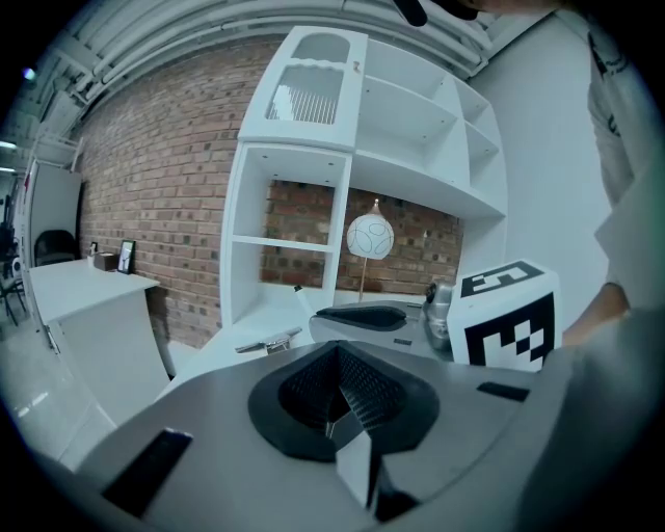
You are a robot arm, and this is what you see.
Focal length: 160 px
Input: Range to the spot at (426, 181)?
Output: 41.3 centimeters
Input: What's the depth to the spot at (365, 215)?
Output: 40.7 centimeters
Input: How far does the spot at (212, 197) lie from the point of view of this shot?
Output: 57.9 centimeters
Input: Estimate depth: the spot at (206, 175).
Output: 55.7 centimeters
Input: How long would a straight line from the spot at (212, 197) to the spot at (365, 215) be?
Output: 68.2 centimeters
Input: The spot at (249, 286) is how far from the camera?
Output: 48.2 centimeters
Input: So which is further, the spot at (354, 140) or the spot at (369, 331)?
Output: The spot at (354, 140)
